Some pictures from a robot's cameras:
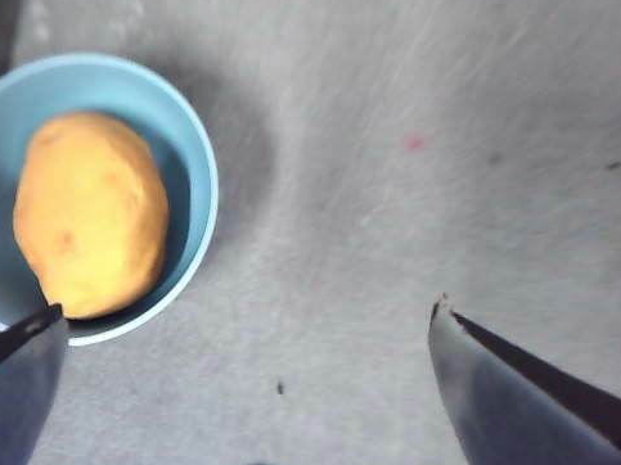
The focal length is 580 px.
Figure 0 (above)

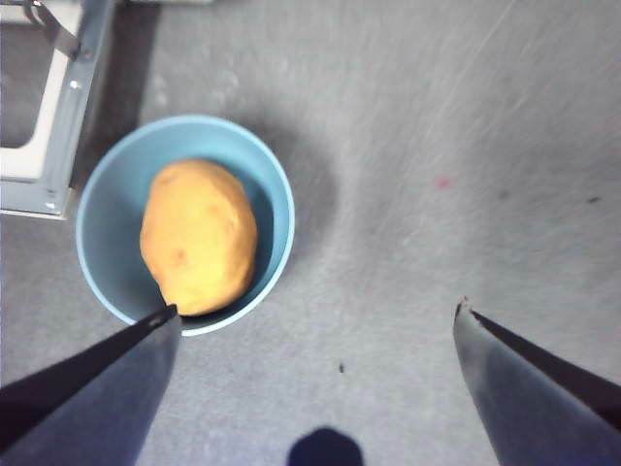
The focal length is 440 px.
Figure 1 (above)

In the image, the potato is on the left.
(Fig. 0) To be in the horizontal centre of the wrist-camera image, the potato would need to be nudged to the right.
